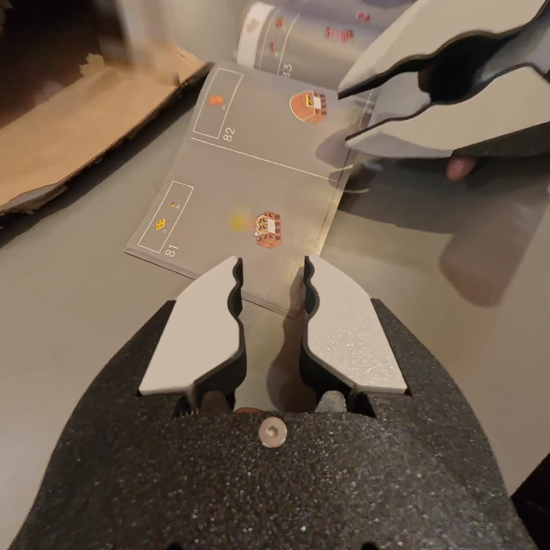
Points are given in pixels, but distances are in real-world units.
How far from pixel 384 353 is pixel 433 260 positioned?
12.2 cm

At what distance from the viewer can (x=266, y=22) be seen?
0.186 m

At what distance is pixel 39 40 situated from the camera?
0.221m

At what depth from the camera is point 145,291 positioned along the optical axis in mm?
153

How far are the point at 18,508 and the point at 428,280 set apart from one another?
0.265m

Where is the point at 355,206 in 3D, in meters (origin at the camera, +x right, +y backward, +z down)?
(0.061, -0.173, -0.051)

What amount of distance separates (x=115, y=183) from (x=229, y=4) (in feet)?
0.780

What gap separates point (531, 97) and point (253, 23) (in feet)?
0.653

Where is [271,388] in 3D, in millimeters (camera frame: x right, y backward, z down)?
(-2, -136, 67)

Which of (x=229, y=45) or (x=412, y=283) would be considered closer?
(x=412, y=283)

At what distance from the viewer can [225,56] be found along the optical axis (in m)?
0.220

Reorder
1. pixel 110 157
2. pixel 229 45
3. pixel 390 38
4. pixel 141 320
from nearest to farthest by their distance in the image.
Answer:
pixel 390 38 < pixel 141 320 < pixel 110 157 < pixel 229 45

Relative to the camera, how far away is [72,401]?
0.133 metres

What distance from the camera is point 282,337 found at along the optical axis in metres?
0.145

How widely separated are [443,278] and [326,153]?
0.387 feet

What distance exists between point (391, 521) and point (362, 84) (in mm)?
165

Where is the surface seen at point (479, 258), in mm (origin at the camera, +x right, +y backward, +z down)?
(142, -160, -11)

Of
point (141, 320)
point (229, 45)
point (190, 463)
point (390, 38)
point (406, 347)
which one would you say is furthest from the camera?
point (229, 45)

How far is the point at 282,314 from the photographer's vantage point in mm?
149

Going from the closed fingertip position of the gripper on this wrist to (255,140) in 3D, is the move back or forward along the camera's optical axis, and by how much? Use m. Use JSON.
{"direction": "forward", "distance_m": 0.025}

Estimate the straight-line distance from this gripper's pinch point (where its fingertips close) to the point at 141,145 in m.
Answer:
0.151

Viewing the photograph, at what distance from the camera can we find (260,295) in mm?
152

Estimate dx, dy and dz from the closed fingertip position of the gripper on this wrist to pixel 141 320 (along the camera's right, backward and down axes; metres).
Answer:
(-0.085, -0.003, 0.039)

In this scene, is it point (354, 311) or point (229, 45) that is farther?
point (229, 45)

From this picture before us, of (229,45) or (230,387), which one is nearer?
(230,387)

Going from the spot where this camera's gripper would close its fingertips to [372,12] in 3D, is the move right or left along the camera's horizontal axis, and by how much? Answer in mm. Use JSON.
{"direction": "right", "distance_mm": 100}

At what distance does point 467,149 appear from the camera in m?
0.119
